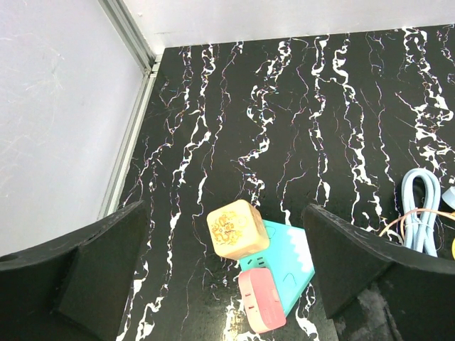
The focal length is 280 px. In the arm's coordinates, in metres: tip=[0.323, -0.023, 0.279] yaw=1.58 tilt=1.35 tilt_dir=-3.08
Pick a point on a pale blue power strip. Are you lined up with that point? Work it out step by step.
Pale blue power strip: pixel (286, 257)
Where the gripper would land if lowered vertically: (260, 266)
Gap right in the picture ≈ 0.032 m
Gap up in the picture ≈ 0.014 m
Picture right, in the arm's axes = (cos(yaw), sin(yaw)) = (cos(1.58), sin(1.58)) = (-0.009, 1.000)
Picture up, in the arm's axes = (-sin(yaw), cos(yaw)) = (-1.000, -0.009)
Move = gap right × picture right + gap up × picture up = 0.032 × (-0.009, 1.000) + 0.014 × (-1.000, -0.009) = (-0.014, 0.032) m
Target = tip + move = (0.323, -0.023) + (-0.014, 0.032) = (0.309, 0.009) m
Distance to move = √((-0.014)² + 0.032²) = 0.035 m
Lined up (within 0.02 m)? 0.035 ≥ 0.02, so no
